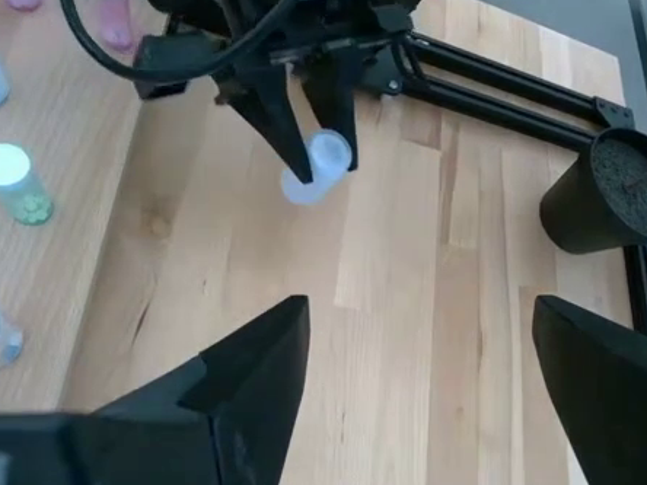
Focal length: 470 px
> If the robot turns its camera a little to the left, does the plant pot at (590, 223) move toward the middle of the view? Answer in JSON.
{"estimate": "no"}
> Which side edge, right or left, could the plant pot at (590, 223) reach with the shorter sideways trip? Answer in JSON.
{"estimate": "right"}
